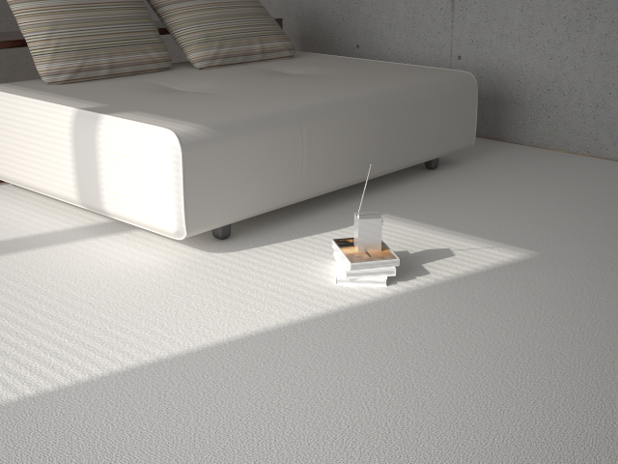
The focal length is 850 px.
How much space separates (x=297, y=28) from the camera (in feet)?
20.8

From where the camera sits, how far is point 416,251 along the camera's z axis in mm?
3473

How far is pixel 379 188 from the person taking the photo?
171 inches

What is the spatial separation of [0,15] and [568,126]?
4465 mm

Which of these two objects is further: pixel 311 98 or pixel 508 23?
pixel 508 23

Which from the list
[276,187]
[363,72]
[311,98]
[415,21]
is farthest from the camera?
[415,21]

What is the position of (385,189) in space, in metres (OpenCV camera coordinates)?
(0.39, -0.21, 4.33)

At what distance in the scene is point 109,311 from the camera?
2.95 meters

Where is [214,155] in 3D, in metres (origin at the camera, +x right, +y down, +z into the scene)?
(-0.37, -0.30, 3.36)

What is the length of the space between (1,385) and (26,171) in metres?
1.73

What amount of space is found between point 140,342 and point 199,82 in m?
1.97

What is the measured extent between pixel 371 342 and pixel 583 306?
80 cm

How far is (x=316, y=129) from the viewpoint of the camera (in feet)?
12.4

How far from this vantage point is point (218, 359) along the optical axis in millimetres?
2609

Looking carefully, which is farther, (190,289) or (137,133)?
(137,133)

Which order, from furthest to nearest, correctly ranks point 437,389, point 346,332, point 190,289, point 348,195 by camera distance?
1. point 348,195
2. point 190,289
3. point 346,332
4. point 437,389

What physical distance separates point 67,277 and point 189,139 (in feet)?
2.24

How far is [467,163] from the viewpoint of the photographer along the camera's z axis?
484cm

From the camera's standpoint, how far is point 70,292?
3.11m

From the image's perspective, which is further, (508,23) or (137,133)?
(508,23)

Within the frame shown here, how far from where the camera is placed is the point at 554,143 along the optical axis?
203 inches

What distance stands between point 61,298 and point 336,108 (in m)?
1.50

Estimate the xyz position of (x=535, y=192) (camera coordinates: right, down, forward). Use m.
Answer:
(1.15, -0.20, 4.28)
